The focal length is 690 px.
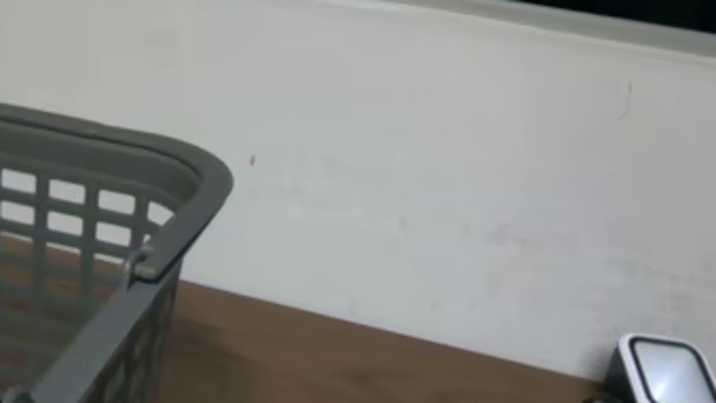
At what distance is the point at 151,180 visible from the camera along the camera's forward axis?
421mm

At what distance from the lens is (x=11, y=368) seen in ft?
1.557

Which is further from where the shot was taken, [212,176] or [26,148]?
[26,148]

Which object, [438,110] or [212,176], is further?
[438,110]

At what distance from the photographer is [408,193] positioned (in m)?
0.750

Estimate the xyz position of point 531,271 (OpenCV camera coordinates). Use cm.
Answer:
(18.2, 7.4, 75.9)

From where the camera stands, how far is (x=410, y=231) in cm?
76.4

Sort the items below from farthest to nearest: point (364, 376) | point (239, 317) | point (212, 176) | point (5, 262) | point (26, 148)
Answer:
point (239, 317)
point (364, 376)
point (5, 262)
point (26, 148)
point (212, 176)

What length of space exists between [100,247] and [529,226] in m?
0.466

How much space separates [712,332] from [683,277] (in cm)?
7.0

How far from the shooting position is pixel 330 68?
0.716 m

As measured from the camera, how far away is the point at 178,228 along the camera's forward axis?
1.056 ft

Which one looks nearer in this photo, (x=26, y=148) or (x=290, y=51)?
(x=26, y=148)

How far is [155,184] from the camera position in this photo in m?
0.420

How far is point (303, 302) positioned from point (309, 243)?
76 mm

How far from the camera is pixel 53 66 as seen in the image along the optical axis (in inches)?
29.65

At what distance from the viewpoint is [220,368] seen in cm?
67.1

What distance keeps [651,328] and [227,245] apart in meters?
0.471

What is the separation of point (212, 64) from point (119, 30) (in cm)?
11.3

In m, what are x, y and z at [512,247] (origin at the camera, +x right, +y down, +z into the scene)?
(0.162, 0.049, 0.754)

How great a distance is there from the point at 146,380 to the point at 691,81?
1.876 ft

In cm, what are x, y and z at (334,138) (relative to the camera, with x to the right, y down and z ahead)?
(-2.7, -6.8, 74.1)

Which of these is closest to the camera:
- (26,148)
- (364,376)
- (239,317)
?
(26,148)
